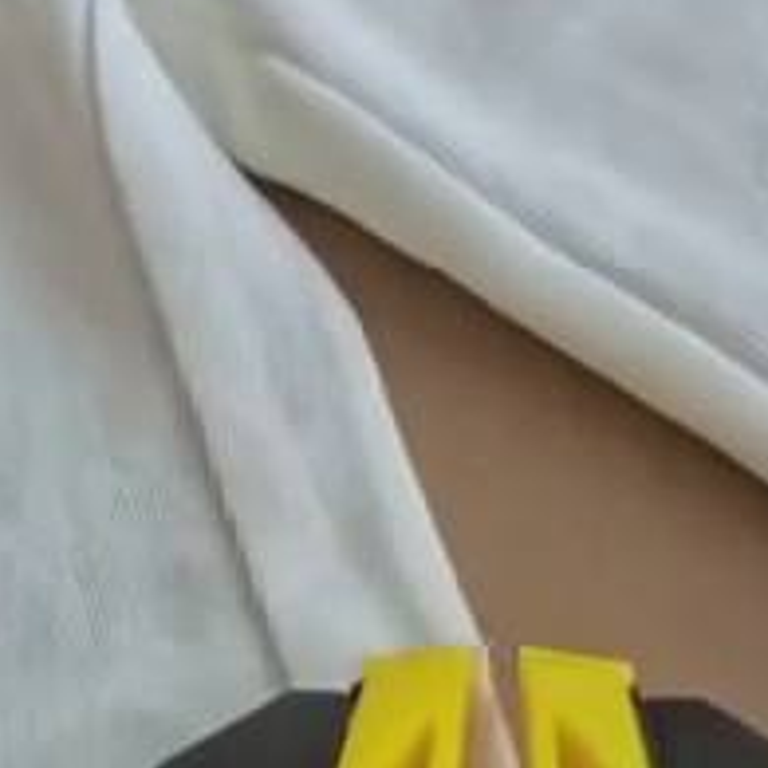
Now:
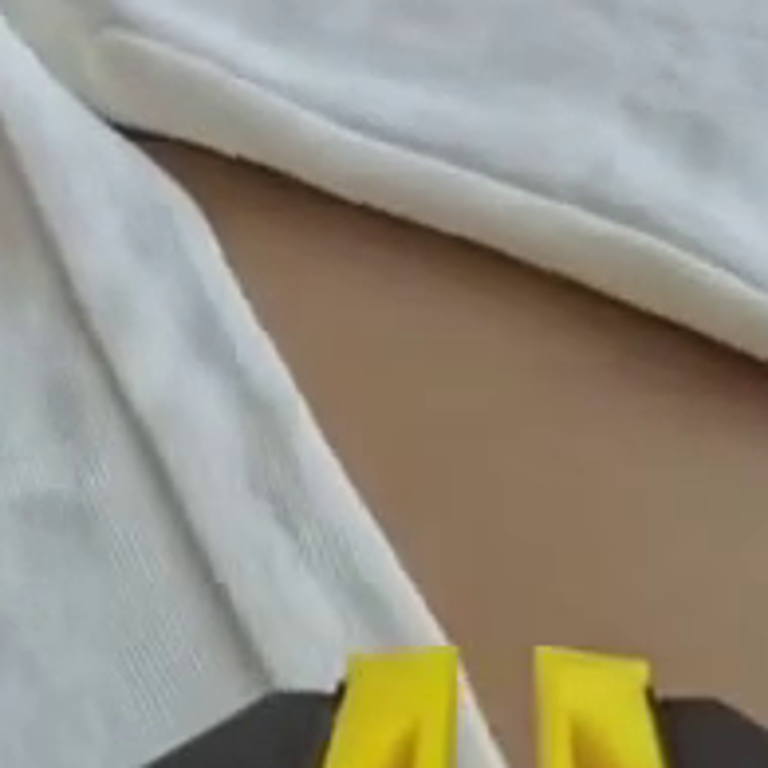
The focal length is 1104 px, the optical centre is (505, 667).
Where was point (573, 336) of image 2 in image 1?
out of view
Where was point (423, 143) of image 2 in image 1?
[660, 288]
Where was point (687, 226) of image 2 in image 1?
out of view
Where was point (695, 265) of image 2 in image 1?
out of view
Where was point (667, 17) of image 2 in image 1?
out of view
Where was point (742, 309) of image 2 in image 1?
out of view
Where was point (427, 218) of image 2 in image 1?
[656, 397]
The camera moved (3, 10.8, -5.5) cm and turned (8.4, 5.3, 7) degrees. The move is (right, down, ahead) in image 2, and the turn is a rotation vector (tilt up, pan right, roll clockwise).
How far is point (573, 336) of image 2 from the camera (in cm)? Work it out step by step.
Match in image 1: out of view, so can't triangulate
Depth ≈ 30.4 cm
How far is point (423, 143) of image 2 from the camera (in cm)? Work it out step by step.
Match in image 1: (660, 288)
Lens distortion: too large to triangulate
Depth ≈ 32.4 cm
